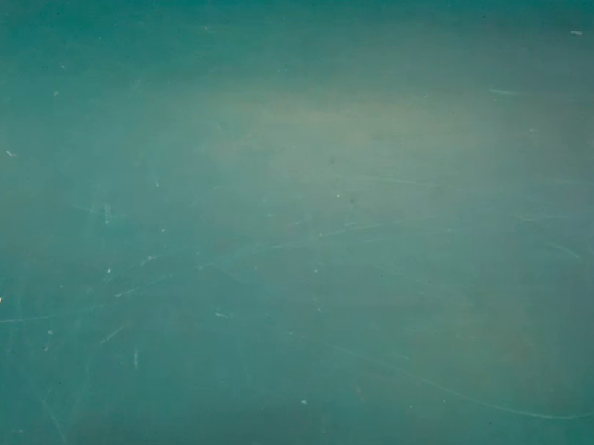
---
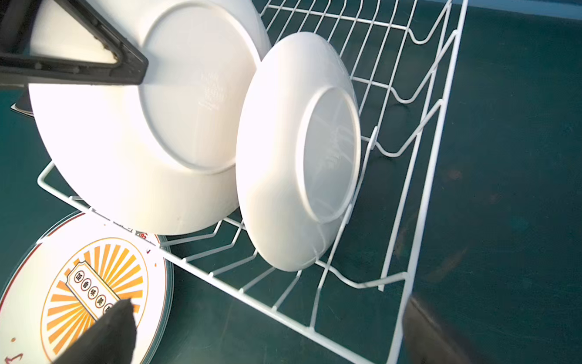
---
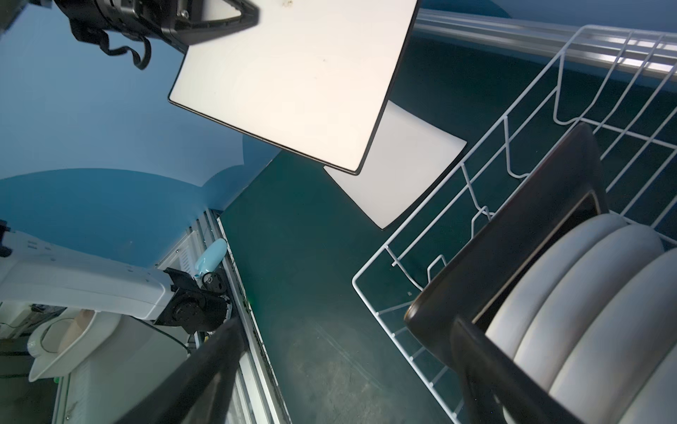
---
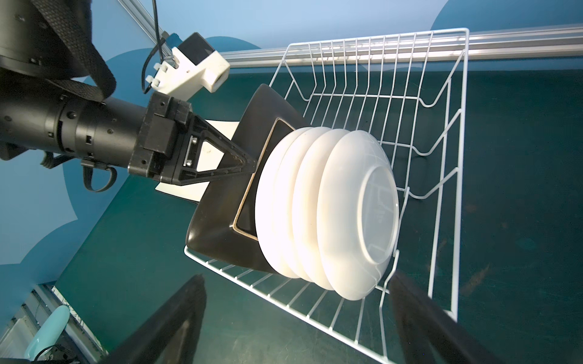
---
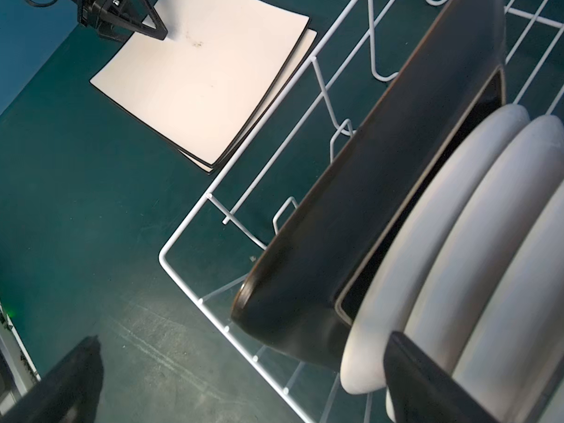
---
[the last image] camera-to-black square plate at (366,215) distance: 14.4 centimeters
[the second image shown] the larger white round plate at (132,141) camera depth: 15.7 centimeters
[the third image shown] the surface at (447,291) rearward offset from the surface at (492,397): 9.7 centimeters
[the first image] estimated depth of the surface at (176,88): 29.0 centimeters
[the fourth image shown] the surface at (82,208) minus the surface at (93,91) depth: 43.2 centimeters
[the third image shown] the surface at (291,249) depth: 51.5 centimeters
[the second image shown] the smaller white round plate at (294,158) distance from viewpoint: 21.6 centimeters
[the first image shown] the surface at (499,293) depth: 21.0 centimeters
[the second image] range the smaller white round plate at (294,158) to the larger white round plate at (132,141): 10.9 centimeters
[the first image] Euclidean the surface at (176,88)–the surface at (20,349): 16.7 centimeters
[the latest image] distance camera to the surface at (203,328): 34.3 centimeters
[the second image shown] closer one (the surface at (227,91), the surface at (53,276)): the surface at (227,91)
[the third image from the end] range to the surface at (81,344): 61.4 centimeters
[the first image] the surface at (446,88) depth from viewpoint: 30.2 centimeters
